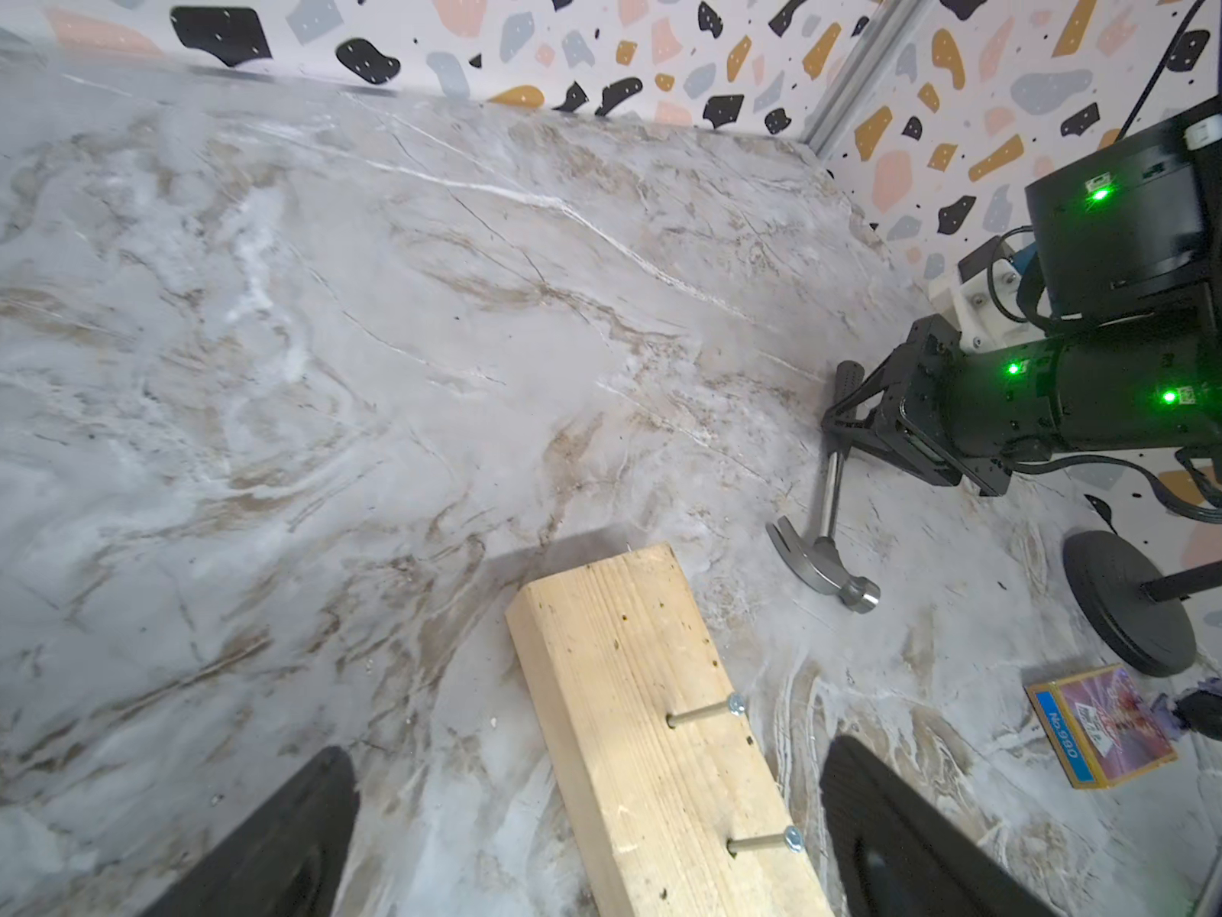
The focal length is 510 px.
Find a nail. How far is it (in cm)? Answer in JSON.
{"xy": [731, 704], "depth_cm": 22.5}
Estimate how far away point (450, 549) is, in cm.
26.0
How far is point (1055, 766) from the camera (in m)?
0.329
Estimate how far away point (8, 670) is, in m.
0.184
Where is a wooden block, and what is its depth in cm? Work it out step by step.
Pixel: (665, 791)
Edge pixels: (562, 795), (747, 722)
Size in pixels = √((747 - 562)² + (795 - 722)²) = 199 px
Physical size ≈ 8.5 cm
Depth = focal length × physical size / size in pixels = 510 × 8.5 / 199 = 21.8 cm
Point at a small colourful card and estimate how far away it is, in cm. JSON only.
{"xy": [1108, 740], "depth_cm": 33.0}
